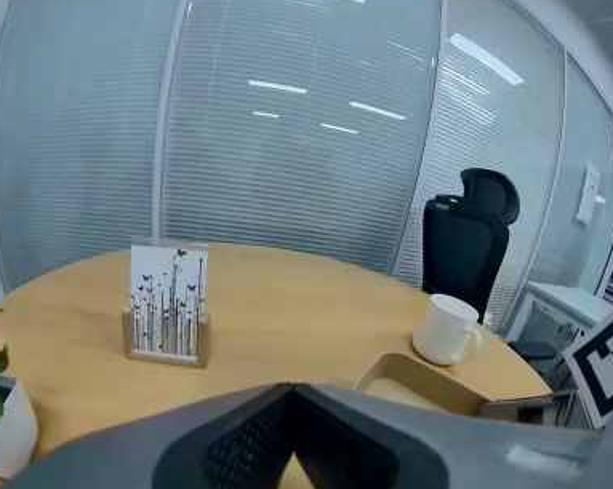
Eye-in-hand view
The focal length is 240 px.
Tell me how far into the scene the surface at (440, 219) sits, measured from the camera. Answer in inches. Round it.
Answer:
Roughly 33 inches from the viewpoint.
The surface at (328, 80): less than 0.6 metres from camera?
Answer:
No
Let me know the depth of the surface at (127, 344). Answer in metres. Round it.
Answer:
About 0.22 metres.
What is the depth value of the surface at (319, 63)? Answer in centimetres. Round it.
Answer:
Maybe 82 centimetres.
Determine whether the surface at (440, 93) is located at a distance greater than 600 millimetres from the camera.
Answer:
Yes
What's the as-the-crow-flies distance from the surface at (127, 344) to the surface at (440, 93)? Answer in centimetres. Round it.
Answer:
That's roughly 132 centimetres.
